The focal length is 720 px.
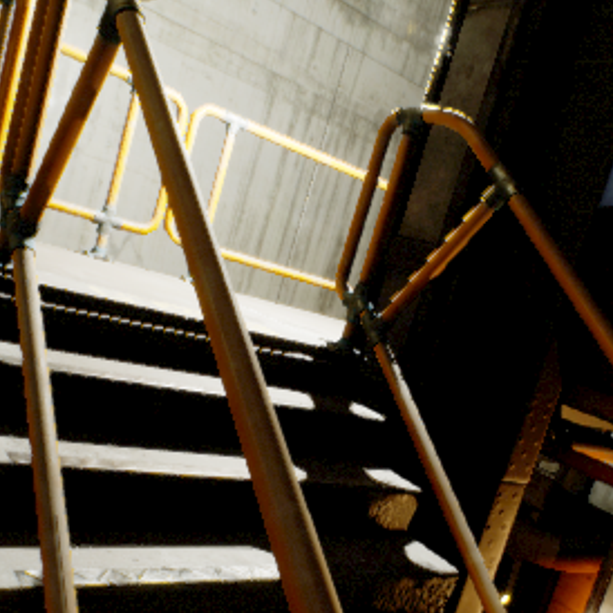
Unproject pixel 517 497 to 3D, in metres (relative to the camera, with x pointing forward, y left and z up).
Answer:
(3.89, -1.21, -1.10)

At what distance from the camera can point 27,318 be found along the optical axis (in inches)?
104

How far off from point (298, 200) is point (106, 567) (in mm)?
8994

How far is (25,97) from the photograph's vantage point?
331 centimetres

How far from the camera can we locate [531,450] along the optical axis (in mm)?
3845

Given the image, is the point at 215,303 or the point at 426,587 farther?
the point at 426,587

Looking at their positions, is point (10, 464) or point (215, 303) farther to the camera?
point (10, 464)

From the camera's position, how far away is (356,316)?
12.8 ft

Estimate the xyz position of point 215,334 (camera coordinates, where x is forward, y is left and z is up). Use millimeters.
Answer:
(1465, 178, -64)

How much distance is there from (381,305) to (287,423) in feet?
4.30

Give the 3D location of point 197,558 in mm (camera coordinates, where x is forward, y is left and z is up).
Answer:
(2542, 391, -922)

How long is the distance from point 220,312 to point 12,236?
5.79 ft

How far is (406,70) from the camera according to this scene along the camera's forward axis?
1152 cm

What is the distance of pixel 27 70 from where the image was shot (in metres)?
3.30

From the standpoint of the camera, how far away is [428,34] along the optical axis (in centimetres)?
1161

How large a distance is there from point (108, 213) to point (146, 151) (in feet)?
14.5

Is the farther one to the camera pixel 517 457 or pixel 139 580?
pixel 517 457

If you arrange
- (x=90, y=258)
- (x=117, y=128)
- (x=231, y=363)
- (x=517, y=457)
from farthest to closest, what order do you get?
1. (x=117, y=128)
2. (x=90, y=258)
3. (x=517, y=457)
4. (x=231, y=363)

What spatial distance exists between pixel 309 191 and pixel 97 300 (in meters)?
7.98

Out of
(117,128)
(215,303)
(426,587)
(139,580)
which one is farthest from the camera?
(117,128)

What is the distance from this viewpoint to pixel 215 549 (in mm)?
2659

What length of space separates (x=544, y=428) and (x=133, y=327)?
2.26 meters

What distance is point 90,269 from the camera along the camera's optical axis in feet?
14.7
